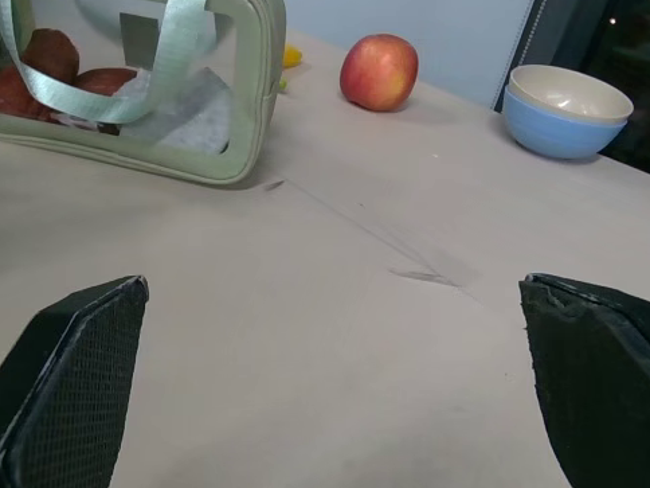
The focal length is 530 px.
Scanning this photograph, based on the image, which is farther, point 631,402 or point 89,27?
point 89,27

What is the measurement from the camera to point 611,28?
860 millimetres

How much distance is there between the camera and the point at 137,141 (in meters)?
0.389

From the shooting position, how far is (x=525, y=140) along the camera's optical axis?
59.8 centimetres

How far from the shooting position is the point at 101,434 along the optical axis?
0.248 ft

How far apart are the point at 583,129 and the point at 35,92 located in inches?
19.59

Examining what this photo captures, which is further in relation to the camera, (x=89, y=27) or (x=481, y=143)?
(x=481, y=143)

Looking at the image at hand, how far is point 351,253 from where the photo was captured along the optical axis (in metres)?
0.372

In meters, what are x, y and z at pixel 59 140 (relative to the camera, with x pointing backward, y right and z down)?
(-0.404, -0.212, -0.083)

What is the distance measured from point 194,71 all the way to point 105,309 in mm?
312

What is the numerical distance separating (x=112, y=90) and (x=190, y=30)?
10.6cm

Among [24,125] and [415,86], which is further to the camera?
[415,86]

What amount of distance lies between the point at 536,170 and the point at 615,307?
527 mm

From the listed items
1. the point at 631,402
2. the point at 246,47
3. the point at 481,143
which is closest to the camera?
the point at 631,402

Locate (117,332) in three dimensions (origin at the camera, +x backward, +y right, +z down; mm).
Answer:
(-85, -34, 15)

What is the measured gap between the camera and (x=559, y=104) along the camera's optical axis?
622mm

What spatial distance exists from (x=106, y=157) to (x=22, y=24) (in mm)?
109

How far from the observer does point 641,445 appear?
0.228 ft

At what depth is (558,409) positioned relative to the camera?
9.0 centimetres

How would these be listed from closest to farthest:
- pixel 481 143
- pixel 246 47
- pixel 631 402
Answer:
1. pixel 631 402
2. pixel 246 47
3. pixel 481 143

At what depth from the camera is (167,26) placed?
0.341 m

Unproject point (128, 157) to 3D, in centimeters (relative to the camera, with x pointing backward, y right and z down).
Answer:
(-40.3, -15.4, -6.7)

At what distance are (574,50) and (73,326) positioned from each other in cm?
91.4
